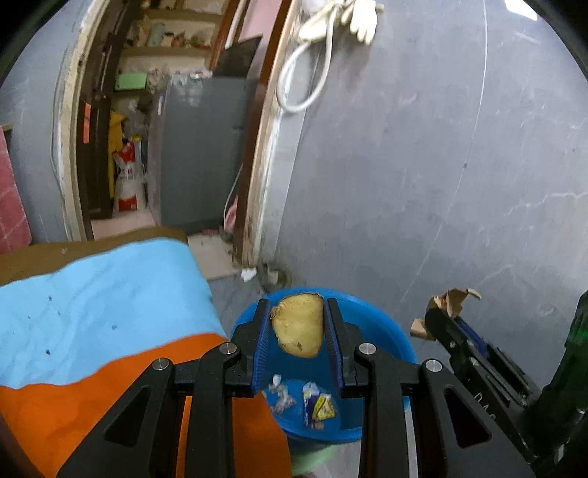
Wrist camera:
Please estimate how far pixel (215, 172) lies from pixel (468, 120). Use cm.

Around 108.4 cm.

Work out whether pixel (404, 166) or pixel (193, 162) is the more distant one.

Pixel (193, 162).

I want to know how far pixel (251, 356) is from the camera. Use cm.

Around 7.2 cm.

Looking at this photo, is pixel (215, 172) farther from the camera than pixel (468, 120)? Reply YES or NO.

YES.

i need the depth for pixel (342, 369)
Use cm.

Around 6.2 cm.

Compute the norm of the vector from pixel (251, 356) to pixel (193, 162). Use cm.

Around 109.6 cm.

